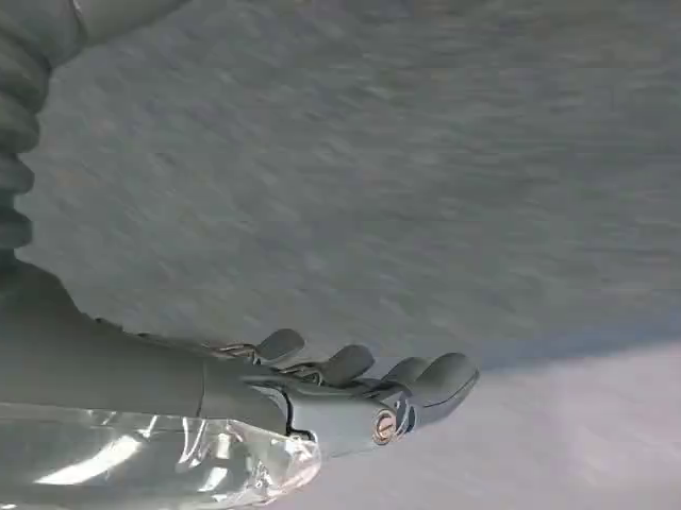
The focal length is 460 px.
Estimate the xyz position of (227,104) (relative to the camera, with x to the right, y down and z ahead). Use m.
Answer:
(-0.253, -0.337, 1.028)

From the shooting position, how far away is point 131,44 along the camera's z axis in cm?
98.0

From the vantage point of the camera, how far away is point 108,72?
1014 millimetres

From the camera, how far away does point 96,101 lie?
104.5 cm

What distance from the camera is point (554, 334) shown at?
1088 millimetres

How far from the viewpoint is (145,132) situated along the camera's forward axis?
1.07m

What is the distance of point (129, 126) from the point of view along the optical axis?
106.6 centimetres

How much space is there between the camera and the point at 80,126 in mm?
1077

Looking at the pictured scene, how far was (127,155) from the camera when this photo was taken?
1099 millimetres

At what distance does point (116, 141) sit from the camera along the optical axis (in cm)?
108.5
